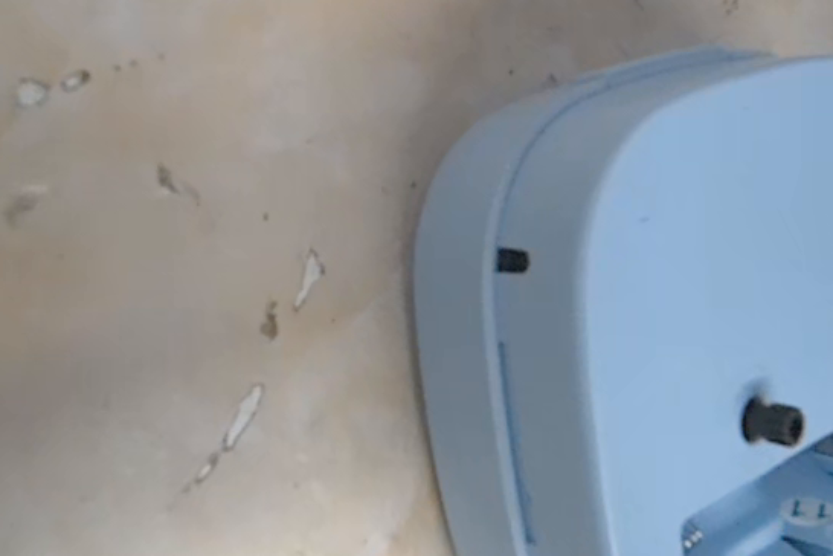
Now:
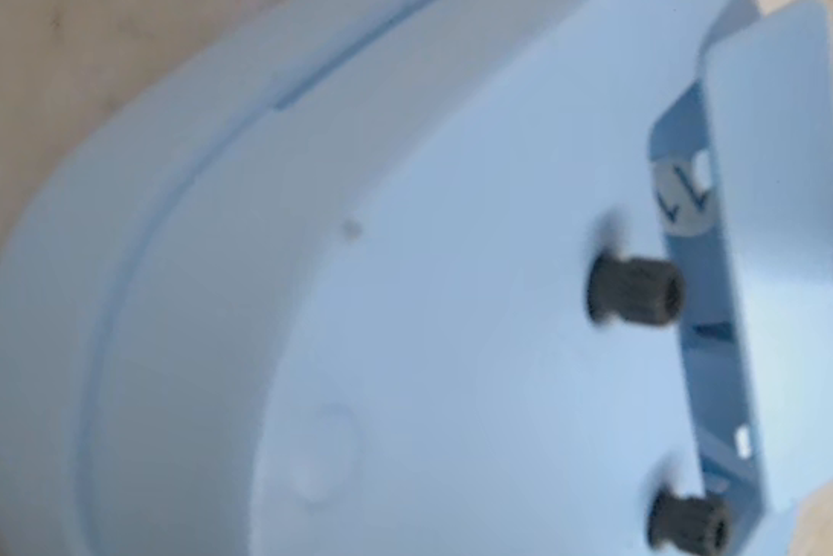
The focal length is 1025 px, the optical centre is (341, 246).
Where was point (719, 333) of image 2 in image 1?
moved
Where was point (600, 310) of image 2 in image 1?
moved
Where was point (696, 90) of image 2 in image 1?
moved
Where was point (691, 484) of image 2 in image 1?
moved
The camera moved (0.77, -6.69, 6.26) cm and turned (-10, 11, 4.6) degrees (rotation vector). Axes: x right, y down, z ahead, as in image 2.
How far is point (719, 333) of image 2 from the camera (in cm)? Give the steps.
Same point in image 1: it moved, so can't triangulate
Depth ≈ 10.5 cm
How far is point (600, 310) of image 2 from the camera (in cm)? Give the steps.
Same point in image 1: it moved, so can't triangulate
Depth ≈ 9.1 cm
